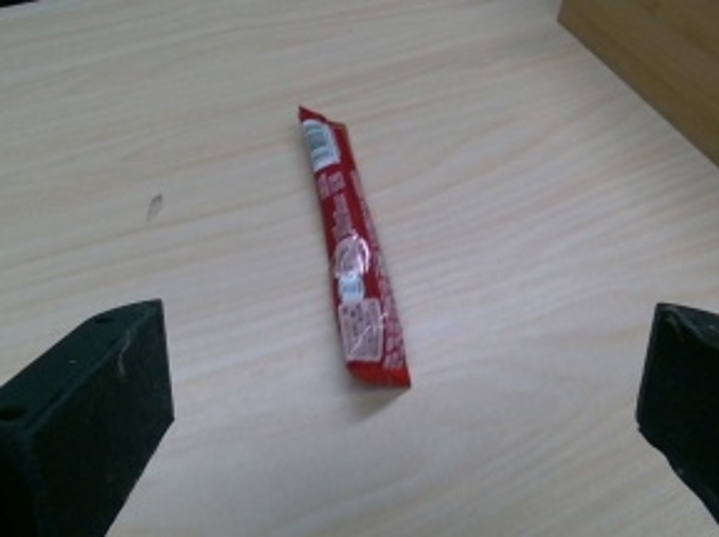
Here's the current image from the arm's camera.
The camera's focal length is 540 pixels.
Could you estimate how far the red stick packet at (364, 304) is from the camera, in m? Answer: Estimated at 0.198 m.
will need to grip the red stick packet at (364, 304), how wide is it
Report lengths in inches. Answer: Something like 0.8 in.
